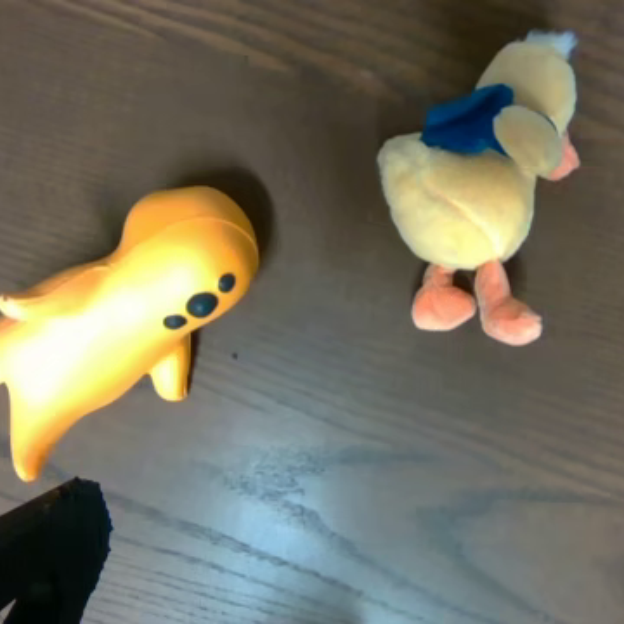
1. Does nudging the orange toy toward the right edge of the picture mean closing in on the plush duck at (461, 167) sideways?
yes
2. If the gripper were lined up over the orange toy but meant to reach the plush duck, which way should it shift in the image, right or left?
right
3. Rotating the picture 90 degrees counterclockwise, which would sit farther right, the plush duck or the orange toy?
the orange toy
